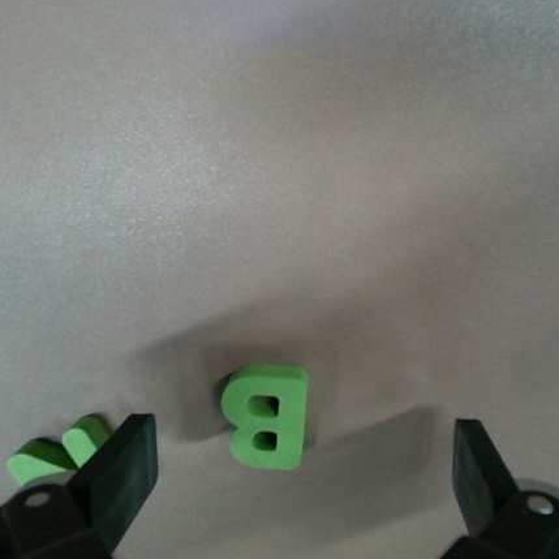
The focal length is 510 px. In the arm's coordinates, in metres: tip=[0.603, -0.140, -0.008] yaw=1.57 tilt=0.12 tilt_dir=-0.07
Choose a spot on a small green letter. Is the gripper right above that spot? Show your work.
Small green letter: pixel (265, 396)
Spot straight below the gripper: (306, 442)
Gap right in the picture ≈ -0.011 m
Gap up in the picture ≈ 0.019 m
Picture right, in the arm's axes = (cos(yaw), sin(yaw)) = (cos(1.57), sin(1.57)) = (0.001, 1.000)
Picture up, in the arm's axes = (-sin(yaw), cos(yaw)) = (-1.000, 0.001)
Move = gap right × picture right + gap up × picture up = -0.011 × (0.001, 1.000) + 0.019 × (-1.000, 0.001) = (-0.019, -0.011) m
Target = tip + move = (0.603, -0.140) + (-0.019, -0.011) = (0.584, -0.151) m
Length of the move = √((-0.019)² + (-0.011)²) = 0.022 m
Lined up (within 0.02 m)? 0.022 ≥ 0.02, so no
